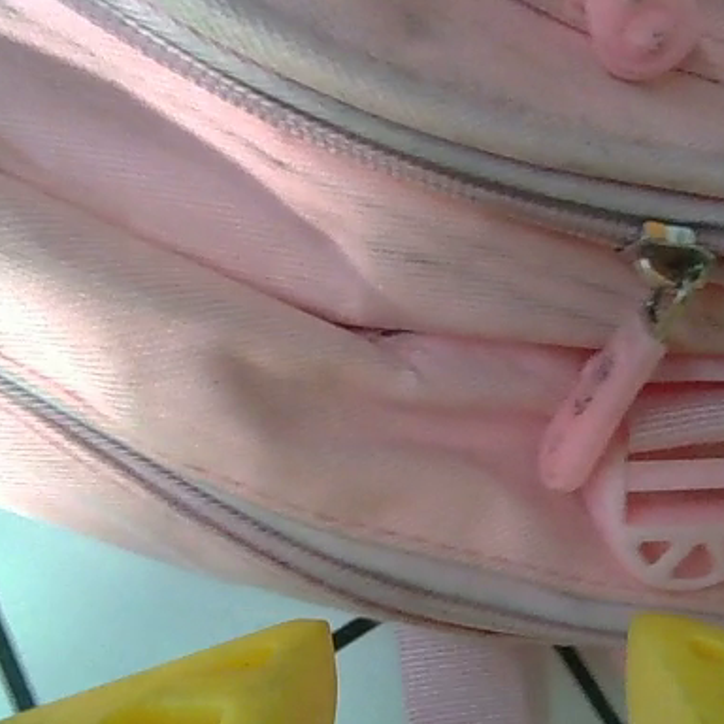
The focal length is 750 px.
**A crop window starts centred on the image; to bring it closer to the round buckle, should it slide left or right?**
right

**If the camera wanted to lean toward the round buckle, which way would it lean, right or left?**
right

